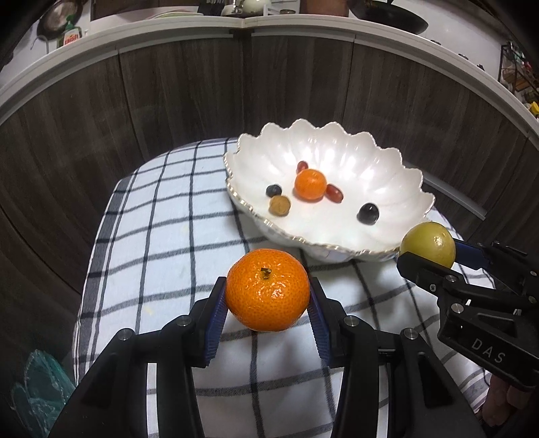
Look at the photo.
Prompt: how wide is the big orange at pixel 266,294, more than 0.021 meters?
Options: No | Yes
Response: Yes

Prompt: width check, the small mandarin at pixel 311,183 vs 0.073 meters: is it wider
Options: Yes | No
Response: No

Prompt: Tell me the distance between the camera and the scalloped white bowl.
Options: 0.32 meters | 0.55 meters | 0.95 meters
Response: 0.32 meters

